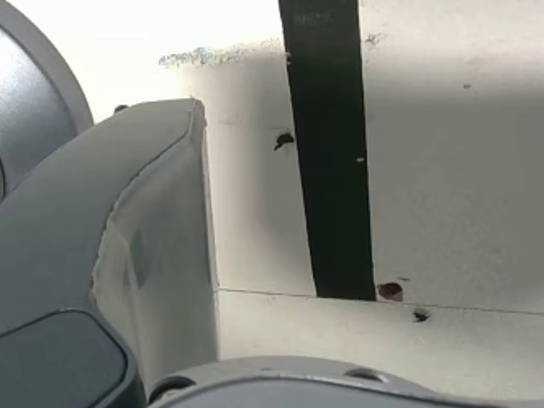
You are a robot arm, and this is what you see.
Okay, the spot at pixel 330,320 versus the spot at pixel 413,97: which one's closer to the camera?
the spot at pixel 413,97
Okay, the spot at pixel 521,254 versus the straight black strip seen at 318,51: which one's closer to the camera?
the straight black strip seen at 318,51
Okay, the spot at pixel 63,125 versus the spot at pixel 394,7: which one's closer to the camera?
the spot at pixel 394,7
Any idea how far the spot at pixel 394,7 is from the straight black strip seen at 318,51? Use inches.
approx. 0.9 inches
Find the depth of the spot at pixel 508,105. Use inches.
approx. 6.7 inches
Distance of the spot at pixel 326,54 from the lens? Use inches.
approx. 6.7 inches
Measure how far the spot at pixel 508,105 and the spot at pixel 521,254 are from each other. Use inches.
approx. 2.0 inches
